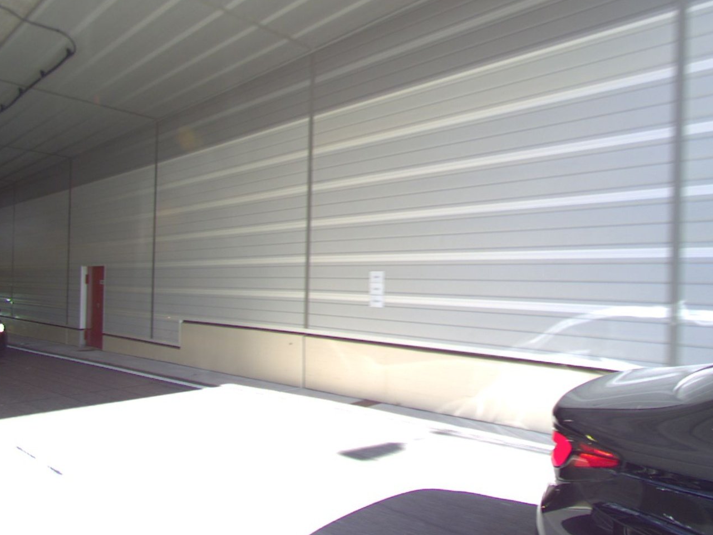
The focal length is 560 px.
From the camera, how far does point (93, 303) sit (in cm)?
1432

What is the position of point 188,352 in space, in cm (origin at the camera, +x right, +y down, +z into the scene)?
(-307, 152, 1050)

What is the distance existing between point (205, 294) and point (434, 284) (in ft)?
17.1

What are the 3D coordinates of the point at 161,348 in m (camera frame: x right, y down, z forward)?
(-3.83, 1.57, 11.36)

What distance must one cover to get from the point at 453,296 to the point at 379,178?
185cm

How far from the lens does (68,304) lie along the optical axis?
1518 centimetres

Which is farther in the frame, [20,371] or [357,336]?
[20,371]

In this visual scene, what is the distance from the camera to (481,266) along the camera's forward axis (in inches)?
232

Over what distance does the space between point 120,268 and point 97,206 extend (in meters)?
2.05

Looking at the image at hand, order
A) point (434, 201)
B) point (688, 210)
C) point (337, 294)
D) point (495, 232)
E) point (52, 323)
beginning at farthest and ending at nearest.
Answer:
1. point (52, 323)
2. point (337, 294)
3. point (434, 201)
4. point (495, 232)
5. point (688, 210)

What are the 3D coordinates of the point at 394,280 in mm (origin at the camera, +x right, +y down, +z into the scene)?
(475, 158, 6820)

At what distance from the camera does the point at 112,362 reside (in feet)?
38.5

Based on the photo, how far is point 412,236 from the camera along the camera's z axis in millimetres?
6634

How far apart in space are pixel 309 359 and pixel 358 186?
2492 mm

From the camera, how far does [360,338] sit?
721 centimetres

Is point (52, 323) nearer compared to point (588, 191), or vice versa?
point (588, 191)

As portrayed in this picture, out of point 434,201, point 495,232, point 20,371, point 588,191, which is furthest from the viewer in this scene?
point 20,371

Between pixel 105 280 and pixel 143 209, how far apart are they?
2.34 metres

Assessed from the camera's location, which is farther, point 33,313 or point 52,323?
point 33,313

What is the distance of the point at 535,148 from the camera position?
549 cm

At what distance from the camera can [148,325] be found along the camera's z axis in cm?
1175

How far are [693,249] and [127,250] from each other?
37.3 ft

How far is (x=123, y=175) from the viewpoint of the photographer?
42.4ft
